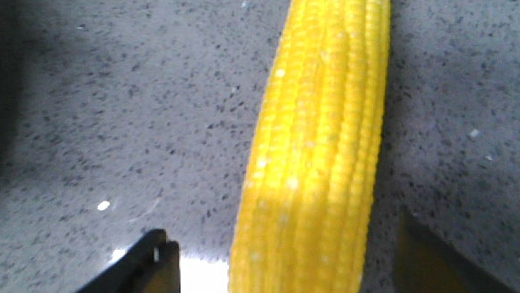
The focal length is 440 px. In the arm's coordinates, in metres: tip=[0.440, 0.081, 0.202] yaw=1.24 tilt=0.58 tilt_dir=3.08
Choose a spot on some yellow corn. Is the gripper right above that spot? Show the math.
Yellow corn: at (297, 253)
Going straight down, the gripper lands at: (307, 250)
Gap right in the image ~ -0.004 m
Gap up in the image ~ 0.000 m
Image right, in the arm's axes = (cos(yaw), sin(yaw)) = (cos(1.24), sin(1.24)) = (0.325, 0.946)
Image up, in the arm's axes = (-sin(yaw), cos(yaw)) = (-0.946, 0.325)
Move = gap right * image right + gap up * image up = -0.004 * (0.325, 0.946) + 0.000 * (-0.946, 0.325) = (-0.001, -0.004) m
New position = tip + move = (0.440, 0.081) + (-0.001, -0.004) = (0.439, 0.077) m
Distance to move = sqrt((-0.001)**2 + (-0.004)**2) = 0.004 m
Lined up (within 0.02 m)? 0.004 < 0.02, so yes
